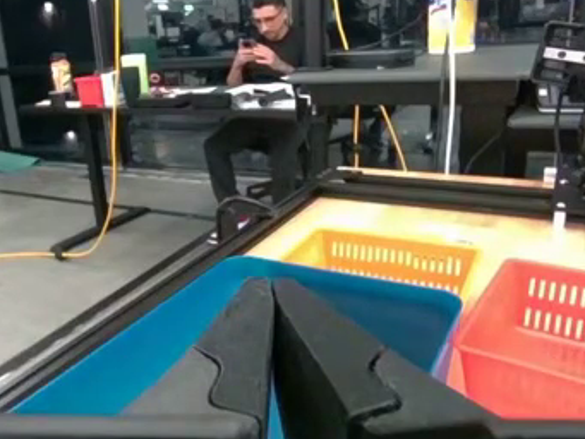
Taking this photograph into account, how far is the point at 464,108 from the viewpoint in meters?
1.085

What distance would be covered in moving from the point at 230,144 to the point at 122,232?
32.09 inches

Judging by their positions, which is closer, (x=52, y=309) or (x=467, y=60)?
(x=467, y=60)

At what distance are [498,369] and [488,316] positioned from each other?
84 mm

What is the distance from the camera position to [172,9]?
3782 millimetres

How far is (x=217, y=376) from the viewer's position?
66 mm

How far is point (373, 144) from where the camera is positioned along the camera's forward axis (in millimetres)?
3256

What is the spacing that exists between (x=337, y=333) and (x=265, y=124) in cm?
273.5

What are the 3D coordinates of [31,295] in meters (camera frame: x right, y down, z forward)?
(-1.174, 0.345, 2.370)

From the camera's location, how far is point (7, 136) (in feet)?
15.048

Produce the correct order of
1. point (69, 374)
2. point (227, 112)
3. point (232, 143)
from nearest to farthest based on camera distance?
point (69, 374) < point (227, 112) < point (232, 143)

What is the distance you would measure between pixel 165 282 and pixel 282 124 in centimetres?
222.3

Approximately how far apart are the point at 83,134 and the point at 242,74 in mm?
921

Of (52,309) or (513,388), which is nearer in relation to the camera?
(513,388)

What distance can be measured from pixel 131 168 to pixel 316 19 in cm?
332.7

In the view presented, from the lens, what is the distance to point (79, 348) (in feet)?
1.358

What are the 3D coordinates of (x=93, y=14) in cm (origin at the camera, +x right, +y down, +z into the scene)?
(-133.8, -138.0, 354.8)

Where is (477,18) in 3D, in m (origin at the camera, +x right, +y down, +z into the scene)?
(0.422, -0.468, 1.337)

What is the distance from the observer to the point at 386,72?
3.765ft

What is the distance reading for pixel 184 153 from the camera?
13.223 feet

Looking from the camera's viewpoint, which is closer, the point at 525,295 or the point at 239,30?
the point at 525,295

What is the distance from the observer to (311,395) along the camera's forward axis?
7.8 centimetres

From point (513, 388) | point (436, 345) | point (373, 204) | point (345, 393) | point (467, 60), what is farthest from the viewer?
point (467, 60)
